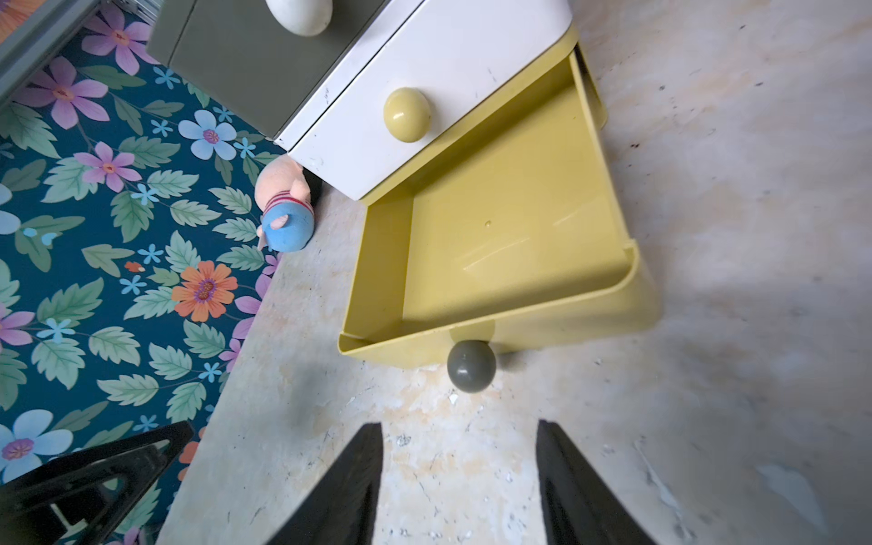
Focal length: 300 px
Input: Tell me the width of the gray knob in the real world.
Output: 28 millimetres
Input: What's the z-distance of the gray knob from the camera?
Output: 167 millimetres
